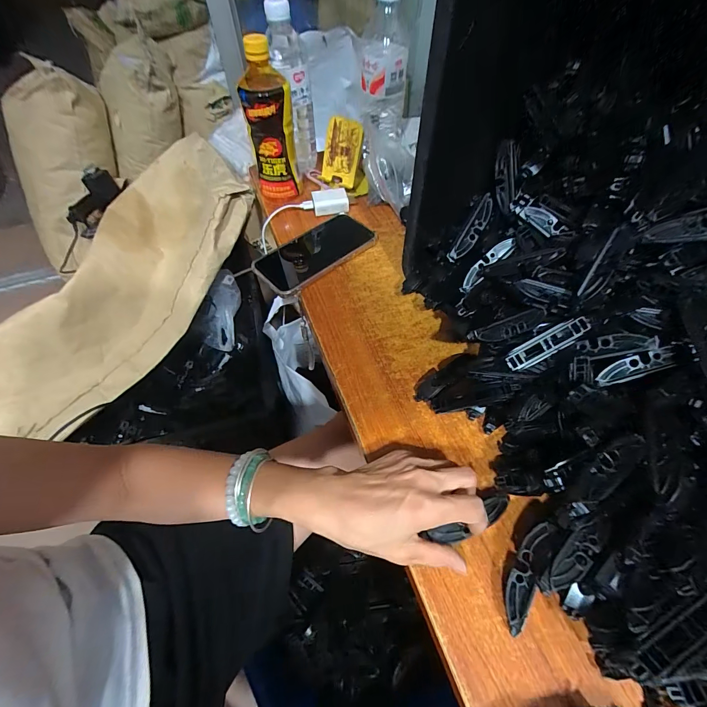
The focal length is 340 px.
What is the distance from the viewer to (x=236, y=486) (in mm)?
276

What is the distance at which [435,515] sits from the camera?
0.231m

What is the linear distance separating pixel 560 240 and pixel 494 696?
365mm

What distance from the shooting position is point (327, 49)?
0.901m

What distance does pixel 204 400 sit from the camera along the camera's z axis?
2.440 feet

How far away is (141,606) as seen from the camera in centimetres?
29.9

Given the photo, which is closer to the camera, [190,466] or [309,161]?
[190,466]

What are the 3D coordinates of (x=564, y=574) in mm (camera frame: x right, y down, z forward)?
(139, 146, 224)

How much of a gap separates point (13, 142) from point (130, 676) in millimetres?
1470

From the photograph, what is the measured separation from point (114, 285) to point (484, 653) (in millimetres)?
811

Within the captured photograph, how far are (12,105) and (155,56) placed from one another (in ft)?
1.513

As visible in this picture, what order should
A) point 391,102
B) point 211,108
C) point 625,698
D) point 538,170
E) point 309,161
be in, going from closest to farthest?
point 625,698 → point 538,170 → point 391,102 → point 309,161 → point 211,108

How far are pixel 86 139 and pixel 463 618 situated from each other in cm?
147.1

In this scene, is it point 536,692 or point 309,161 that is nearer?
point 536,692

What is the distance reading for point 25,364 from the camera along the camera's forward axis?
2.063ft

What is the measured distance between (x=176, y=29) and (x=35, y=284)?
3.590 ft

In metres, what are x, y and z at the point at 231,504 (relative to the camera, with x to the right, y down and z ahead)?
(-0.097, 0.121, 0.272)

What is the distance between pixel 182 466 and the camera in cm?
29.0

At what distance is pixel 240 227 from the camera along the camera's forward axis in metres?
0.680

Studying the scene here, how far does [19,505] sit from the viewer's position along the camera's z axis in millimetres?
235

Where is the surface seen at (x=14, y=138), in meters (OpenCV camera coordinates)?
(-1.042, -0.659, 1.043)

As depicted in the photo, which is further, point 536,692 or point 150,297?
point 150,297

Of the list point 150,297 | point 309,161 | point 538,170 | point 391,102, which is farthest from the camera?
point 150,297
